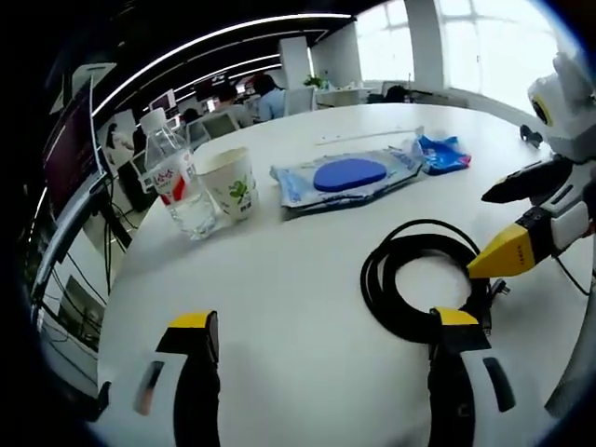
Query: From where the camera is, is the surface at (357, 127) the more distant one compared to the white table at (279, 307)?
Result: Yes
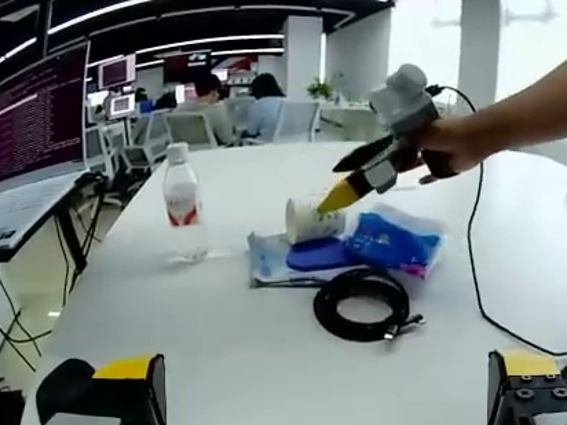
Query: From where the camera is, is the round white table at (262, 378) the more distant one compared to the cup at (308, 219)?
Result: No
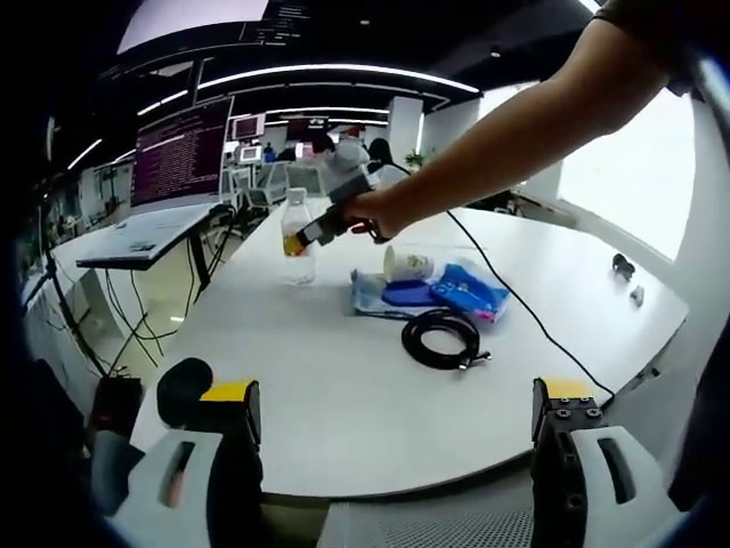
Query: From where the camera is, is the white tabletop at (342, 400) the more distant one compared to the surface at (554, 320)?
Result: No
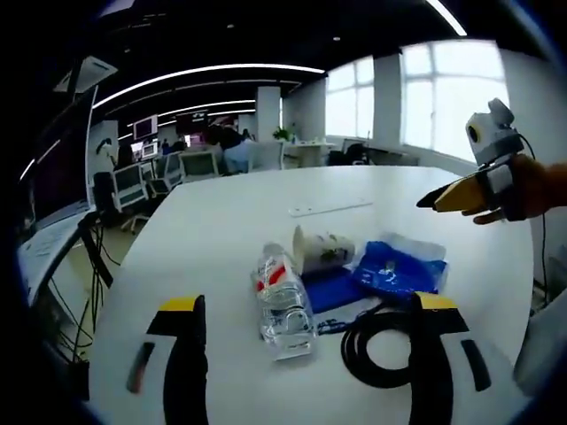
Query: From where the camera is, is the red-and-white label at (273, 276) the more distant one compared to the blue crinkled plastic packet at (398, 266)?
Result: No
